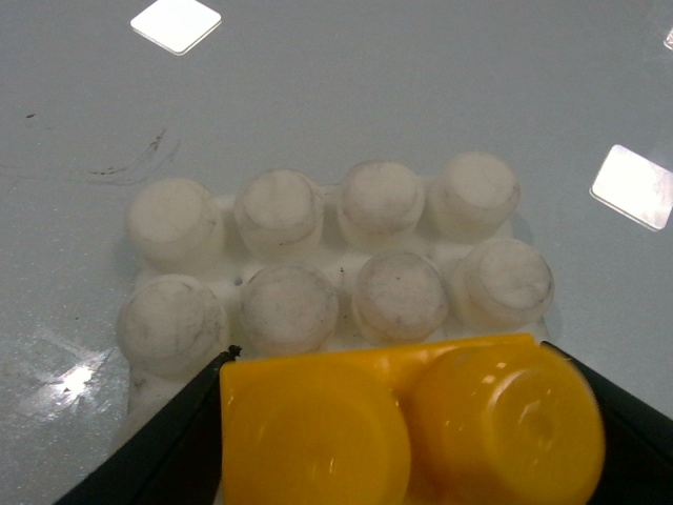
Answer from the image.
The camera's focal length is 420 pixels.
The z-distance from the camera to the surface at (264, 152) is 0.160 m.
Between the surface at (317, 173) and the surface at (347, 375), the one that lies farther from the camera is the surface at (317, 173).
The surface at (222, 370) lies at roughly 0.071 m from the camera.
The camera sees the surface at (110, 180) at a depth of 0.150 m.
The 3D distance between the surface at (222, 370) and the surface at (208, 408) comes to 0.011 m.
